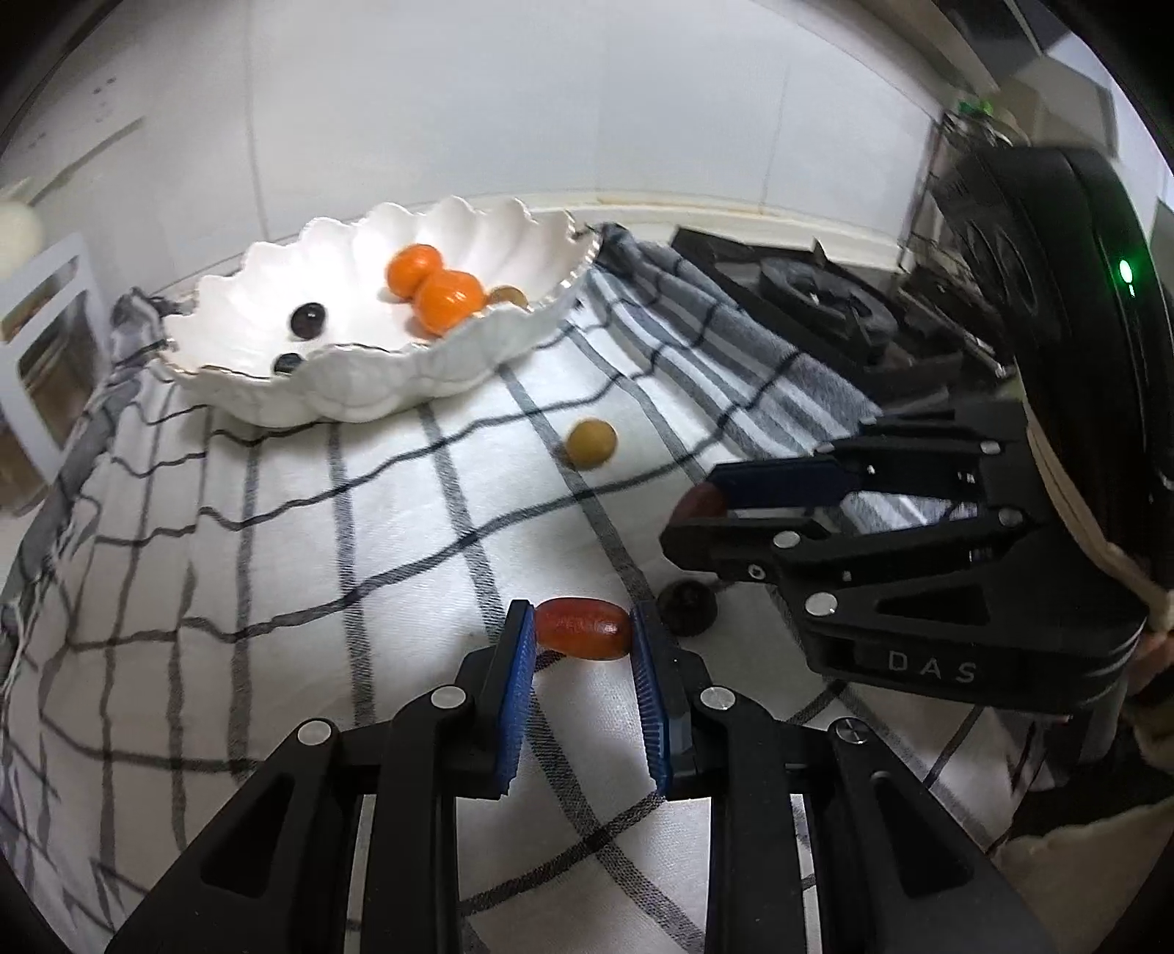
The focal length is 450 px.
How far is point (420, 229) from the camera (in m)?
0.327
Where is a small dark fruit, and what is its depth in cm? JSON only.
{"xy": [686, 605], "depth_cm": 15.4}
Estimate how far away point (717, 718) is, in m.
0.071
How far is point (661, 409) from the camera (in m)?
0.241
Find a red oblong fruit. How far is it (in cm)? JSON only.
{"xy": [582, 629], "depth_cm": 12.4}
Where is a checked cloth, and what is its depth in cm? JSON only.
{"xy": [293, 573], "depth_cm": 15.9}
